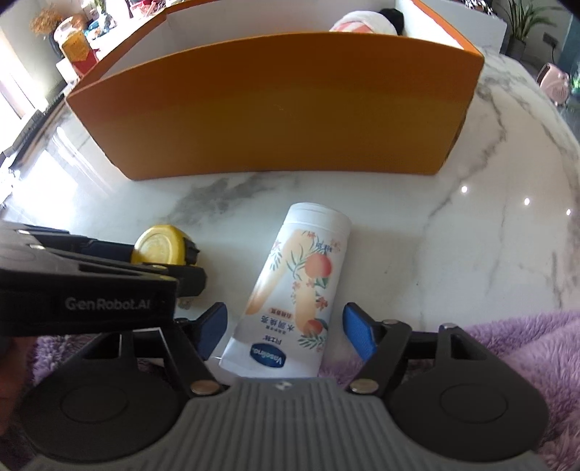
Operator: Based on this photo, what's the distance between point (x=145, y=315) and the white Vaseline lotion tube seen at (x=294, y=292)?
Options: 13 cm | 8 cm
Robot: 8 cm
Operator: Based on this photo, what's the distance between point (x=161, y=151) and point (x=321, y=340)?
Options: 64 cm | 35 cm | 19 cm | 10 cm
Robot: 19 cm
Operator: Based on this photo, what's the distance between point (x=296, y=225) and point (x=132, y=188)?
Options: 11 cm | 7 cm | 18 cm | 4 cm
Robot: 18 cm
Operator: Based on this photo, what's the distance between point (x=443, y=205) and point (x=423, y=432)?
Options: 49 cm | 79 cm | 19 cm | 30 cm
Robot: 19 cm
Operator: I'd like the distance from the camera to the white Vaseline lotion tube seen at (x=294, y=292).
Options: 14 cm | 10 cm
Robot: 14 cm
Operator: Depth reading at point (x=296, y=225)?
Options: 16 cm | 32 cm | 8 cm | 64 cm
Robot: 16 cm
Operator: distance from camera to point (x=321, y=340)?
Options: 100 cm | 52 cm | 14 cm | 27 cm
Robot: 14 cm
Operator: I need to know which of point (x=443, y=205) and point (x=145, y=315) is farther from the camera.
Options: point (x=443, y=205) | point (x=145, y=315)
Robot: point (x=443, y=205)
